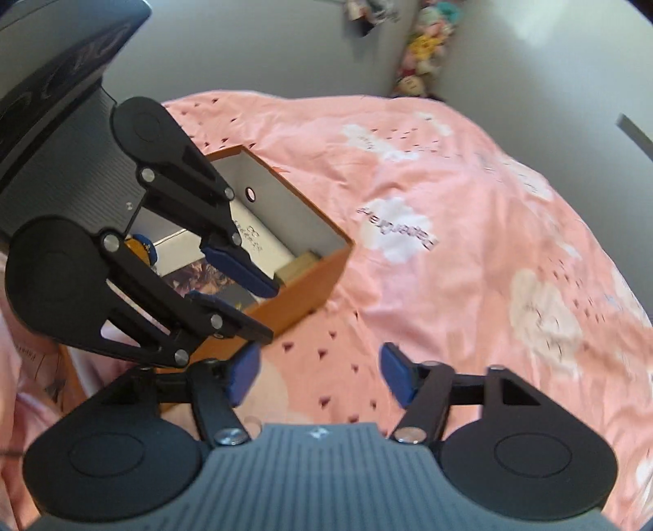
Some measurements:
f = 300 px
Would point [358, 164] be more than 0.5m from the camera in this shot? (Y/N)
Y
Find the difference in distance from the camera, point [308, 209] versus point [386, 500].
0.327m
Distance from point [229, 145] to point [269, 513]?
0.616m
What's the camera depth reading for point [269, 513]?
0.036m
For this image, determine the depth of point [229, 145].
0.549m
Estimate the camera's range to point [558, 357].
0.405m
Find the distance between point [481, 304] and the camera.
0.426m
